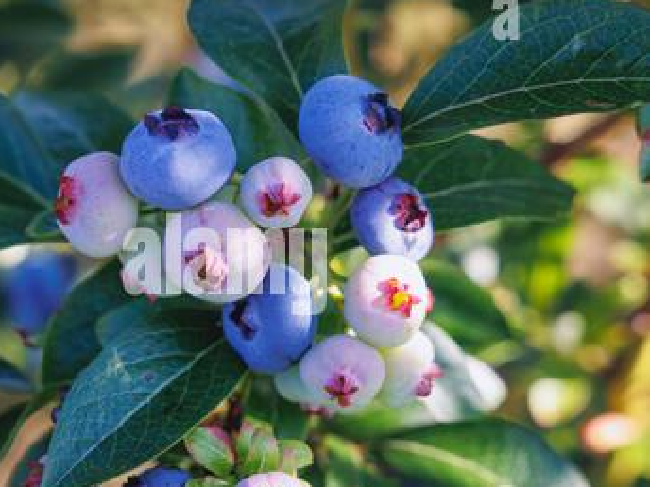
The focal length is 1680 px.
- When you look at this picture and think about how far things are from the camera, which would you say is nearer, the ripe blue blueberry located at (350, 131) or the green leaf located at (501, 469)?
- The ripe blue blueberry.
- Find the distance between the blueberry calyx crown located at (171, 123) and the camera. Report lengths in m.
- Somewhere near 0.214m.
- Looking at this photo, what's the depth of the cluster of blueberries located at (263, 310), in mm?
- The cluster of blueberries located at (263, 310) sits about 220mm away.
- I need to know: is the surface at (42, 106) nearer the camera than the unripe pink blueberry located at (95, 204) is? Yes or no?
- No
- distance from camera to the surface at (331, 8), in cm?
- Roughly 24.9cm from the viewpoint.
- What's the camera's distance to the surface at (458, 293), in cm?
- Roughly 27.3cm from the viewpoint.
